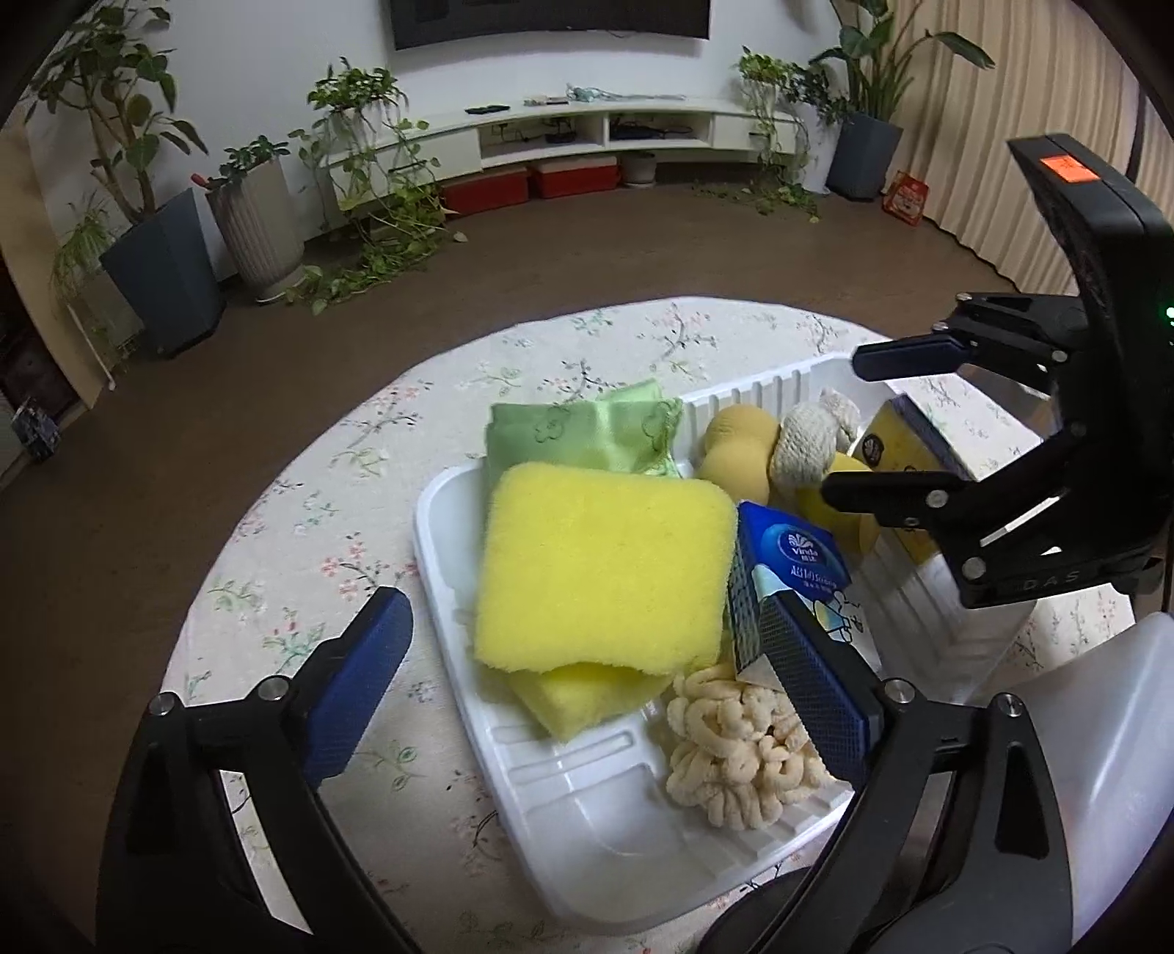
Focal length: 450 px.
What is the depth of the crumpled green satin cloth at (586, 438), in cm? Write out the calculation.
Actual size ≈ 7.7 cm
Edges: (486, 453), (678, 426)
Apparent size = √((678 − 486)² + (453 − 426)²) = 194 px
Distance from the camera = focal length × actual size ÷ apparent size = 450 × 7.7 ÷ 194 = 17.9 cm
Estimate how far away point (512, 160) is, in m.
1.383
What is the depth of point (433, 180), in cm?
122.9
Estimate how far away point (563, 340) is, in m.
0.294
